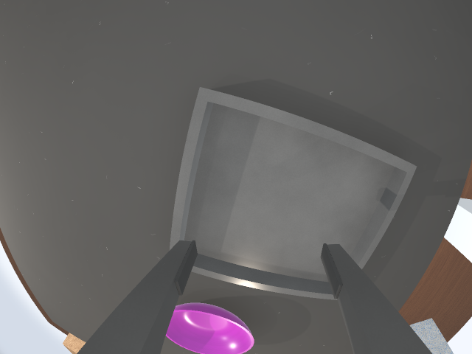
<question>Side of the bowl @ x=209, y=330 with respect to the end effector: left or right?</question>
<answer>left</answer>
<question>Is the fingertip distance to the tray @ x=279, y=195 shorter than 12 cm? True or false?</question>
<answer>true</answer>
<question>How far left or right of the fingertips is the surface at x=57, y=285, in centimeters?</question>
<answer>left: 37.9</answer>
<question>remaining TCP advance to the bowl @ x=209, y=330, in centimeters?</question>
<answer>5.4</answer>
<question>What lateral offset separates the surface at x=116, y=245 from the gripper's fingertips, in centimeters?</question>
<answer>left: 15.8</answer>
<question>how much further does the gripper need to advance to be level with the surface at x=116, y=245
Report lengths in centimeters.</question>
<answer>6.1</answer>
